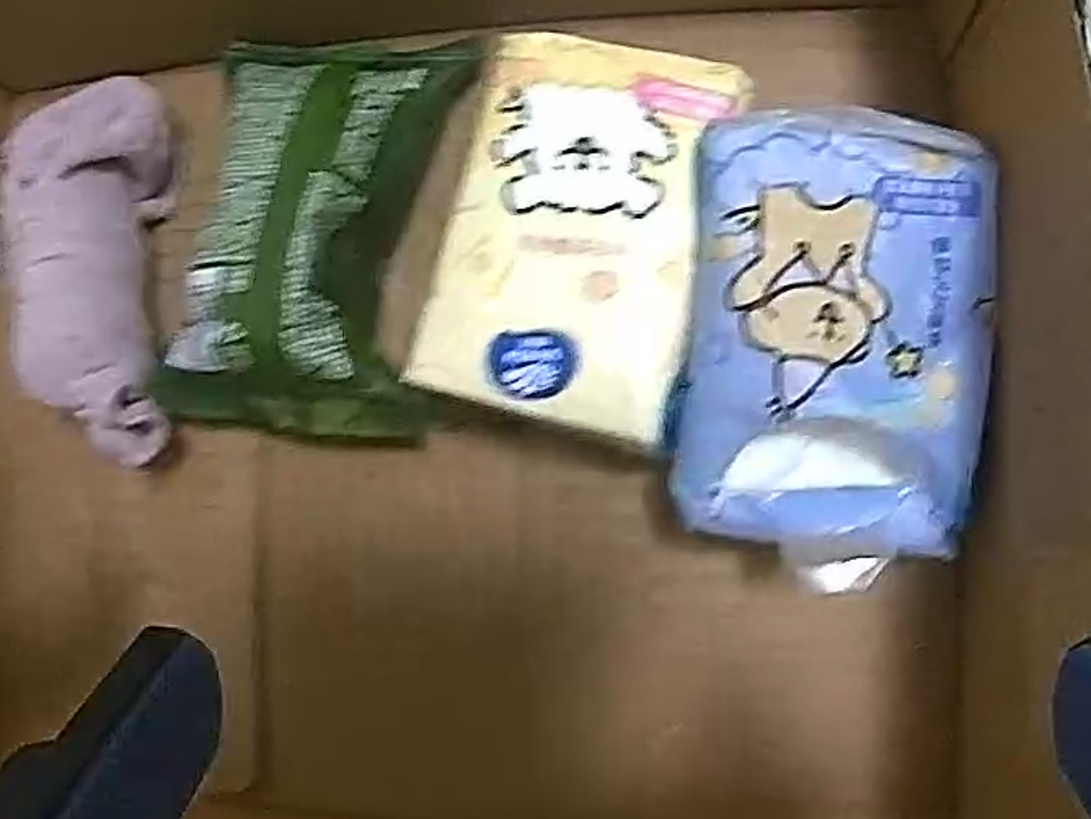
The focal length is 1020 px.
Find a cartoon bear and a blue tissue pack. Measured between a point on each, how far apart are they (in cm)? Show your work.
Cartoon bear: pixel (808, 305), depth: about 21.8 cm
Blue tissue pack: pixel (845, 232), depth: about 21.6 cm
Offset in the image plane: about 1.8 cm
Depth offset = 21.8 - 21.6 = 0.2 cm
Total distance = sqrt(offset in the image plane^2 + depth offset^2) = sqrt(1.8^2 + 0.2^2) = 1.8 cm
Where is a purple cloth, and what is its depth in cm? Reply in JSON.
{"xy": [83, 173], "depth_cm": 25.0}
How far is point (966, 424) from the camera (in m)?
0.217
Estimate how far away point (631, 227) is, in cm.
22.3
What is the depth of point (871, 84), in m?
0.263
